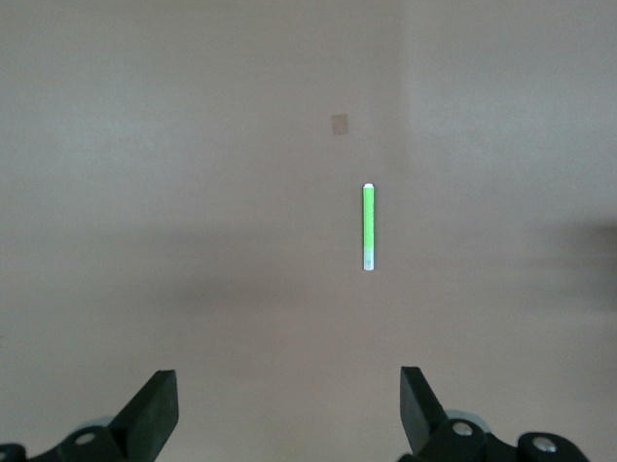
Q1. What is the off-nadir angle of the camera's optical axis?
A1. About 10 deg.

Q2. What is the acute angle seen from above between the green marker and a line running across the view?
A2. About 89 deg.

